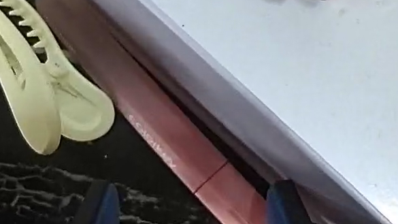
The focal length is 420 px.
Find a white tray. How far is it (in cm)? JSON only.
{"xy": [201, 58], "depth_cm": 9.5}
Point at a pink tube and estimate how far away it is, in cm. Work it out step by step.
Location: (194, 167)
Edges: (146, 143), (183, 110)
Apparent size = √((183 − 146)² + (143 − 110)²) = 50 px
Real size ≈ 1.6 cm
Depth = focal length × real size / apparent size = 420 × 1.6 / 50 = 13.4 cm
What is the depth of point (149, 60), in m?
0.138
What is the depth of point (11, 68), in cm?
12.7
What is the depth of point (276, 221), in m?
0.100
